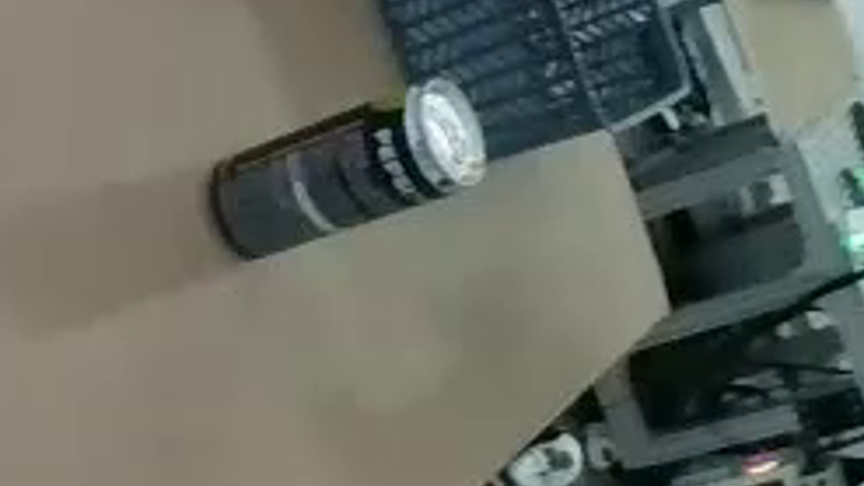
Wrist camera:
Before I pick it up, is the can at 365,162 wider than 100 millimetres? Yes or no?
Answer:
no
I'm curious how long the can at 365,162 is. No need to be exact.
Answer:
147 millimetres
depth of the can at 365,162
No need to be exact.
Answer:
595 millimetres
